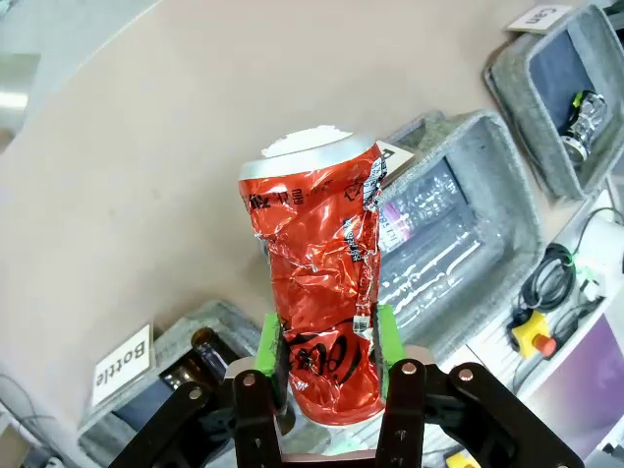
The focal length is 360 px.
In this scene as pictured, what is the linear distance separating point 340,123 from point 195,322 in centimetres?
27.5

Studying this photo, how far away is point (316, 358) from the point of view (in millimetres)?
133

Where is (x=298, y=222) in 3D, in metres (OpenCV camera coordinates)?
(-0.004, -0.004, 0.116)

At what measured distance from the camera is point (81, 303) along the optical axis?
0.37 metres

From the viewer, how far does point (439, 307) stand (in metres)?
0.45

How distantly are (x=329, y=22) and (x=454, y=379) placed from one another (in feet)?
1.33

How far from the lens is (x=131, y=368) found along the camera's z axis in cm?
33.6

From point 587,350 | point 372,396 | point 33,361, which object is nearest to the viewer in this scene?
point 372,396

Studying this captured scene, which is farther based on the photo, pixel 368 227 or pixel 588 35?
pixel 588 35

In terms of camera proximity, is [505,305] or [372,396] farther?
[505,305]

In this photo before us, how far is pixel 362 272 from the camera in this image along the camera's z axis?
0.13m

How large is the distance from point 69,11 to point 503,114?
146.3cm

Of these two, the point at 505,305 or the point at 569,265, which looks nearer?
the point at 505,305

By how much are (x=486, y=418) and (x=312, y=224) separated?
0.08 meters

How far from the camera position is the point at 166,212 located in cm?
37.7

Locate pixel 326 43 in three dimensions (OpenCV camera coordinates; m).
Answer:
(0.017, -0.222, 0.377)

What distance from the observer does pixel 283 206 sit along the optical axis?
0.11 metres

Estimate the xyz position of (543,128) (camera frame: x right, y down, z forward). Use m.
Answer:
(0.287, -0.132, 0.364)

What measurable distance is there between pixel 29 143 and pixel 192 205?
0.23 m

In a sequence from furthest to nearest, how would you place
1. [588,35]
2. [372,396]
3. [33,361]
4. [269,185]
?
[588,35] > [33,361] > [372,396] > [269,185]

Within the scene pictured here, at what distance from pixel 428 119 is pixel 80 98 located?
42.2 cm

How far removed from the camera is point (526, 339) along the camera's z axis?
0.54 meters

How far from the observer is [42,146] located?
331mm
